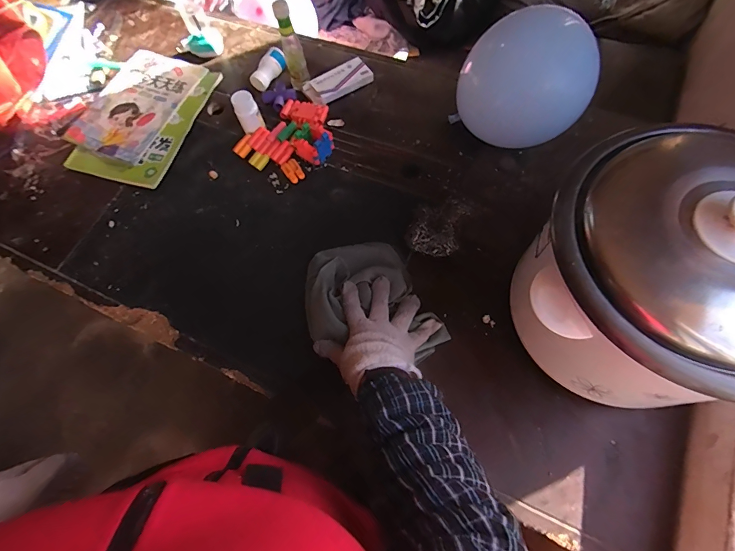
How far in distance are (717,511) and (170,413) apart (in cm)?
134.4

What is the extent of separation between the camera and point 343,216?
2.137ft

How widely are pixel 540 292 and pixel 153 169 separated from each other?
67.1 cm

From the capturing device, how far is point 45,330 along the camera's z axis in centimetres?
129.9

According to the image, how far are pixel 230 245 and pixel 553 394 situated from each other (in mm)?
544

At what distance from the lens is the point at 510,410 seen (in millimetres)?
508

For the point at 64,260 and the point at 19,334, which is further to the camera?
the point at 19,334

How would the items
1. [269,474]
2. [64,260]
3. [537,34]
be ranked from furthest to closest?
[64,260]
[537,34]
[269,474]

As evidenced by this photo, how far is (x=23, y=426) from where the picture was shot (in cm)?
120.8

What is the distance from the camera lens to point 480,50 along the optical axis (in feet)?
1.85

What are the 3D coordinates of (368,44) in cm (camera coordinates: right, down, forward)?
(0.3, -64.2, 105.2)

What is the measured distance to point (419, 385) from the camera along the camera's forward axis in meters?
0.38

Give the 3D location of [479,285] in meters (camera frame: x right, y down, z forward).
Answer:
(0.168, 0.015, 0.570)

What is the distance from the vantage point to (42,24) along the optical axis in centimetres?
76.6

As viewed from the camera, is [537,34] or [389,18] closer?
[537,34]

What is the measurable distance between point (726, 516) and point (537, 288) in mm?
315

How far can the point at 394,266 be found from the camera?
22.91 inches

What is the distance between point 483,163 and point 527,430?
42.4 cm

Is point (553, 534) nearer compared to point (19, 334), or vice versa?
point (553, 534)

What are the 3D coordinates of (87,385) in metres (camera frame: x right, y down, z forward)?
(-0.918, 0.361, 1.243)

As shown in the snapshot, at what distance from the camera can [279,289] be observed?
0.65 metres

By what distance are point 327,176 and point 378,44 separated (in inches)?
23.86

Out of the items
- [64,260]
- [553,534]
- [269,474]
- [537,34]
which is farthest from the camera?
[64,260]
